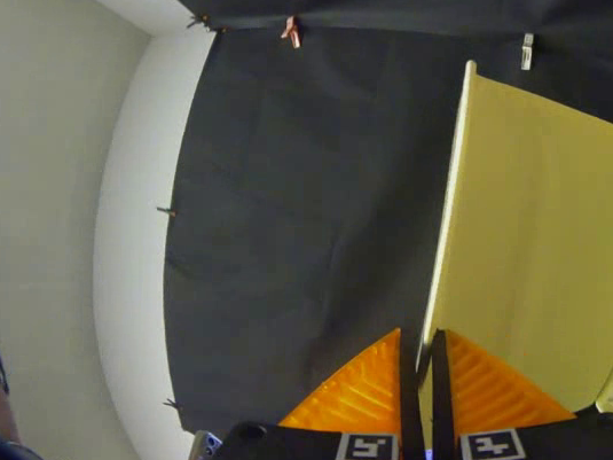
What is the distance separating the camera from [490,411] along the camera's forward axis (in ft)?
0.262

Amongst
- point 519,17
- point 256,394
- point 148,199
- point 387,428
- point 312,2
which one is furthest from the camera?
point 148,199

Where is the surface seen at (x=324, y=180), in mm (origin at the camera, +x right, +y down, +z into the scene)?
(49, -155, 1036)

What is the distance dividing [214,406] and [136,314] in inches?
32.86

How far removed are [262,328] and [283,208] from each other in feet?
1.411

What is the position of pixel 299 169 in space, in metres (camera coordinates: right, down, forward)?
(-0.023, -0.198, 1.082)

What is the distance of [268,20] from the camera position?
3.788ft

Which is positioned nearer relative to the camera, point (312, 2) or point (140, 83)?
point (312, 2)

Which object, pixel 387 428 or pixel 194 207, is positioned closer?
pixel 387 428

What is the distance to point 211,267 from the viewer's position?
1.239 metres

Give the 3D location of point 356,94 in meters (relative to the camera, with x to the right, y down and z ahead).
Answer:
(0.127, -0.430, 0.981)

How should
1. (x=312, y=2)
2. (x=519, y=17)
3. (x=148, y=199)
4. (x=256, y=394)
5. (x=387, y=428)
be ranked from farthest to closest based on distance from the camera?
(x=148, y=199)
(x=256, y=394)
(x=312, y=2)
(x=519, y=17)
(x=387, y=428)

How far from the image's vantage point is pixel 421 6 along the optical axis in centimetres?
79.6

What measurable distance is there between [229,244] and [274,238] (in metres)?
0.178

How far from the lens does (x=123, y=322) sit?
1.967 meters

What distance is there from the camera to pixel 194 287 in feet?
4.197

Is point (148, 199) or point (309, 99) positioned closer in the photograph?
point (309, 99)

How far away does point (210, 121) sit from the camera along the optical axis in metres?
1.300

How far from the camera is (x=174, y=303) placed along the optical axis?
1335mm

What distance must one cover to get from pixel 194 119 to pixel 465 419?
145.2 centimetres

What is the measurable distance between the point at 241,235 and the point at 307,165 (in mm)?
332

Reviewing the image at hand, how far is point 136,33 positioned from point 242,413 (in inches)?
91.33

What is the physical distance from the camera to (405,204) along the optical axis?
0.910 metres
